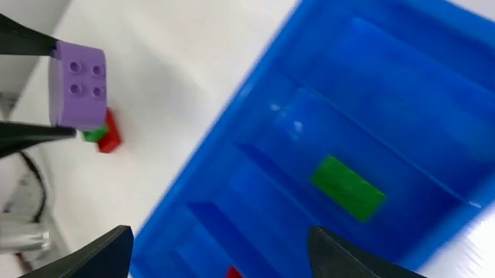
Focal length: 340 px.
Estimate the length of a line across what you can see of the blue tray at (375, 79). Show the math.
Real size ~ 19.1 cm
Edge pixels: (222, 115), (425, 258)
Apparent size = sqrt((425 - 222)**2 + (258 - 115)**2) = 248 px
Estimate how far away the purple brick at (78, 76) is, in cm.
25.5
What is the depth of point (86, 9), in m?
0.553
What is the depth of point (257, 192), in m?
0.370
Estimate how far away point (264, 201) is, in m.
0.365
